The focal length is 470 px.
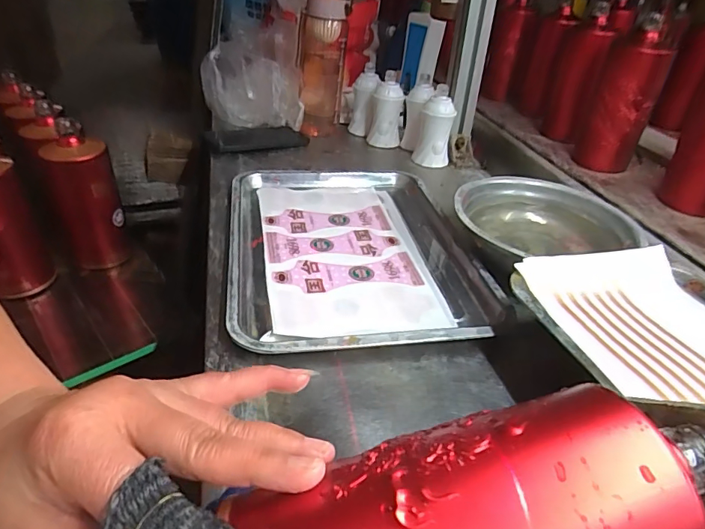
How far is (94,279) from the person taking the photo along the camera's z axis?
2.286ft

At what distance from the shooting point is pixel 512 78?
3.312 feet

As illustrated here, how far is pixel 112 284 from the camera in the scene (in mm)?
707

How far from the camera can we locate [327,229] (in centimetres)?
55.9

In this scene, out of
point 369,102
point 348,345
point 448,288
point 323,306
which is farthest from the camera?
point 369,102

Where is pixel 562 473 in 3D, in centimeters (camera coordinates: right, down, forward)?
(7.6, 7.6, 17.0)

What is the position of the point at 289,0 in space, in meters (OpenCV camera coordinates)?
(-0.146, -0.612, 1.084)

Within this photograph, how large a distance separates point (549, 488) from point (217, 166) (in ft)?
2.029

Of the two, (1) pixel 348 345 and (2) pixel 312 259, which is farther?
(2) pixel 312 259

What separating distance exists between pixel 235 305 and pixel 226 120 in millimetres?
569

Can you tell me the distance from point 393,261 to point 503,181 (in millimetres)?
203

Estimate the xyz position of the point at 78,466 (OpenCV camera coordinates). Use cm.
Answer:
(-9.8, 7.2, 16.6)

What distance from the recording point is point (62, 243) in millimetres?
670

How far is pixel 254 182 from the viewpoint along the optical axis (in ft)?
2.054

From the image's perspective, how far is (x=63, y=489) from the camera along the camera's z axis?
0.552ft

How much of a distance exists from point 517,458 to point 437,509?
0.037 meters

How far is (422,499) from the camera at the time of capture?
0.551ft

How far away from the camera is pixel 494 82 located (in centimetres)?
102.5

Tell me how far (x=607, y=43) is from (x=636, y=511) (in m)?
0.771

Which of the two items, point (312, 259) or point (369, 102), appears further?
point (369, 102)

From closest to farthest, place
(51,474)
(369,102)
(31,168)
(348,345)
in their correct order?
(51,474)
(348,345)
(31,168)
(369,102)

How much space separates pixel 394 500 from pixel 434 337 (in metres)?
0.229

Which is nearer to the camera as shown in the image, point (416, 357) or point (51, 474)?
point (51, 474)
